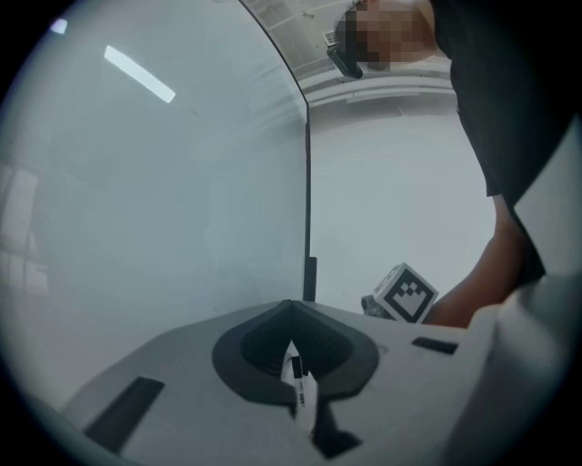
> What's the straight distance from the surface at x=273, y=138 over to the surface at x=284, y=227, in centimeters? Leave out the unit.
15.1
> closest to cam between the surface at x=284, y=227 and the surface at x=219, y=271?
surface at x=219, y=271
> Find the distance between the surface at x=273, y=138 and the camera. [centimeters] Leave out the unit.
20.1
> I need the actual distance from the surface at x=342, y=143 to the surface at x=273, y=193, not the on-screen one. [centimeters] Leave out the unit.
141.1
